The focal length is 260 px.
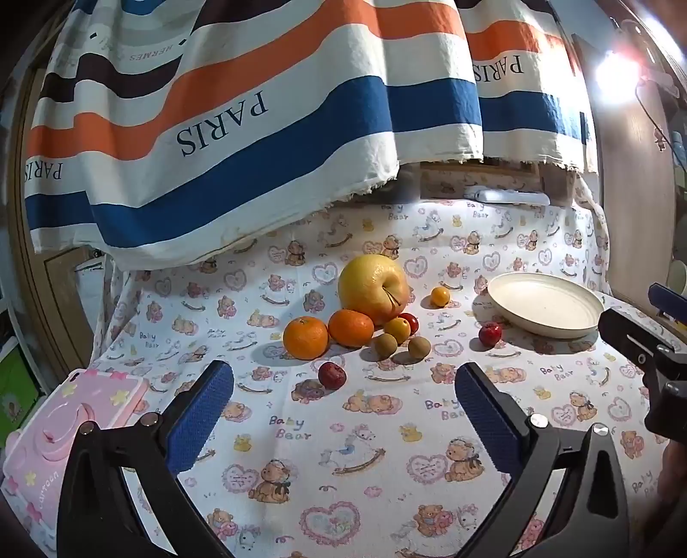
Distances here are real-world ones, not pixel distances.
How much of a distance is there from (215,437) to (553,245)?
1.872 feet

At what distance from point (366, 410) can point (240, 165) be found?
0.941ft

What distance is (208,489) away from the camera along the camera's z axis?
127mm

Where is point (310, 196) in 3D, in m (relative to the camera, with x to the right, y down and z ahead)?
(-0.034, -0.096, 0.270)

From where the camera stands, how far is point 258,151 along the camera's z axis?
26.2cm

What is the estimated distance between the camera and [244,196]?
0.902ft

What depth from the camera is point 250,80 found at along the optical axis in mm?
235

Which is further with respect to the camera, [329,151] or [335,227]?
[335,227]

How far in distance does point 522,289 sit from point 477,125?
261mm

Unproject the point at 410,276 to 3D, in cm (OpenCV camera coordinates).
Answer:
(9.9, -1.5, 37.6)

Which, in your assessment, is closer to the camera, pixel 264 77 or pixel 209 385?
pixel 209 385

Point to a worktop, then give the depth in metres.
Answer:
(343,472), 0.147 metres

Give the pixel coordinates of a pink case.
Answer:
(64, 430)

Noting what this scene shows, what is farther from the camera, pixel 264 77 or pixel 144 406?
pixel 264 77

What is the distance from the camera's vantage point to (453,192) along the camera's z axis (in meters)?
0.422

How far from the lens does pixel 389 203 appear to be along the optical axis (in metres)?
0.350

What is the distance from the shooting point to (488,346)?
259 millimetres

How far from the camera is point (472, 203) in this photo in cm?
34.6

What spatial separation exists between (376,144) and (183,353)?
0.352 meters
